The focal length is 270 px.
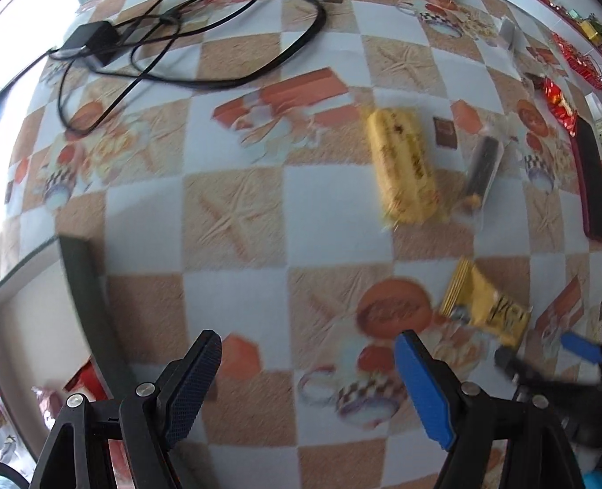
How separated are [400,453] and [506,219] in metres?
0.208

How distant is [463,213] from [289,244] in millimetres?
127

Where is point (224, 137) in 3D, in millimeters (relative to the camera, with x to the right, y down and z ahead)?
(-52, -73, 170)

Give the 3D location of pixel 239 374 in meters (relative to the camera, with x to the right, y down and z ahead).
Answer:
(-0.041, 0.085, 0.160)

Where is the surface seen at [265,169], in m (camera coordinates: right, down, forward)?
(-0.023, -0.049, 0.169)

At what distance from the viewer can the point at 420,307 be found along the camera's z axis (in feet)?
0.545

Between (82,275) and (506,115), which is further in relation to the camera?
(506,115)

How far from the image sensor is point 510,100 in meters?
0.178

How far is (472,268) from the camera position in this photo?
0.162 meters

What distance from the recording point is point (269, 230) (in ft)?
0.547

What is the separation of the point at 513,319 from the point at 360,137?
0.593 feet

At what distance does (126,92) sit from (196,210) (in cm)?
13.8

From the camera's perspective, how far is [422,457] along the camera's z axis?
0.158 metres

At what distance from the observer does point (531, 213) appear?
0.172 metres

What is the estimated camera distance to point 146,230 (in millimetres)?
165

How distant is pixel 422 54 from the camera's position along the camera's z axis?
0.178 m

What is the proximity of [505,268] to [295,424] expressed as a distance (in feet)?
0.653

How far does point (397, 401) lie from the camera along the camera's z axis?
0.529ft

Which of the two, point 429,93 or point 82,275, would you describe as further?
point 429,93

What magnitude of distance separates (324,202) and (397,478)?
236mm
